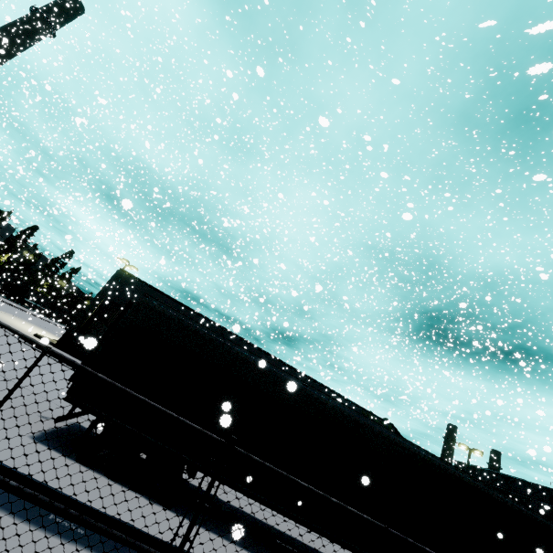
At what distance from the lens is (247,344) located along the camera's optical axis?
27510mm

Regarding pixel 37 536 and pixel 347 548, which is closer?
pixel 37 536

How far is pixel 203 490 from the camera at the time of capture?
8.65 m

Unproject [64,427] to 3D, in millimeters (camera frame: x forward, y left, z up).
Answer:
(7608, 5547, -3958)

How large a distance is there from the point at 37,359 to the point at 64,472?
410 cm

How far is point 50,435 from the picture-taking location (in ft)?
21.8

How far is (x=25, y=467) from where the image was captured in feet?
15.9

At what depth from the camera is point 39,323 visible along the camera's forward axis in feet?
145

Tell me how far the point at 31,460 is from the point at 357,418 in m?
7.14

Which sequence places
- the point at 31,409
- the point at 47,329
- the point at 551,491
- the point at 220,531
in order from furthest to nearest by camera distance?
the point at 551,491
the point at 47,329
the point at 31,409
the point at 220,531

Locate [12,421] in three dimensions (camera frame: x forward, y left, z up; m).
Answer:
(6.27, 5.70, -3.15)

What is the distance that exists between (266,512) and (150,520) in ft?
20.1

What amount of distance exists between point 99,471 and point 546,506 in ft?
67.2

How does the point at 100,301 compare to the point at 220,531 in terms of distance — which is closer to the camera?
the point at 220,531

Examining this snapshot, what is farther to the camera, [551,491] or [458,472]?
[551,491]

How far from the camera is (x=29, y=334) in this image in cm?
2265

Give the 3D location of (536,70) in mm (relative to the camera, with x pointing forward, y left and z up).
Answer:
(2290, -2020, 1596)

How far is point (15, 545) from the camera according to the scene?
3.98m

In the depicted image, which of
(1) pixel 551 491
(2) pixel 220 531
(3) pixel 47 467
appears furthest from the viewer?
(1) pixel 551 491

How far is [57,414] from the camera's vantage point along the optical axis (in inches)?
325

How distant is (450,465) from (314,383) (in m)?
20.7

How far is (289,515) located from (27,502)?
513 cm

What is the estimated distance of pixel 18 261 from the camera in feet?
238
